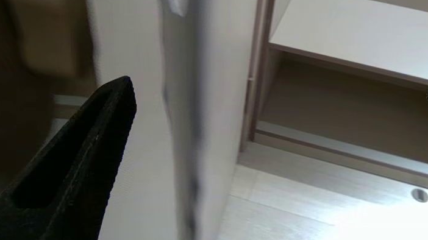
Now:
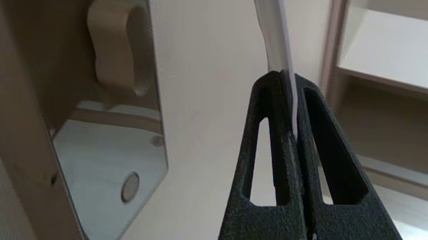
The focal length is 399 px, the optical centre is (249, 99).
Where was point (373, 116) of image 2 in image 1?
[304, 91]
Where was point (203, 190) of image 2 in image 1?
[122, 174]
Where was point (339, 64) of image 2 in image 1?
[271, 40]
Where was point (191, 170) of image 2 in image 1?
hidden
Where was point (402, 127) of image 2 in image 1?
[331, 100]
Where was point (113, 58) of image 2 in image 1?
moved
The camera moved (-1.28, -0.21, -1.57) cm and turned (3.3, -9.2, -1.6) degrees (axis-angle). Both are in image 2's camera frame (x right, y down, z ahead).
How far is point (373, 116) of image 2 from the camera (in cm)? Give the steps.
In image 1: (304, 91)
Lens distortion: small
Without the rotation = (304, 91) rotated by (-3.3, 9.2, 1.6) degrees = (371, 117)
Disparity in x = 371 - 373 = -2 px, too small to triangulate
Depth ≈ 149.1 cm
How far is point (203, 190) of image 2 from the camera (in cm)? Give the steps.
In image 1: (122, 174)
Lens distortion: small
Without the rotation = (122, 174) rotated by (-3.3, 9.2, 1.6) degrees = (186, 192)
Disparity in x = 186 - 203 = -17 px
Pixels from centre = 186 - 249 = -63 px
Depth = (focal length * move right - pixels from centre * move ahead) / disparity = (399 * (-1.28) - (-63) * (-1.57)) / (-17) = (-510.72 - 98.91) / (-17) = -609.63 / (-17) = 35.9 cm
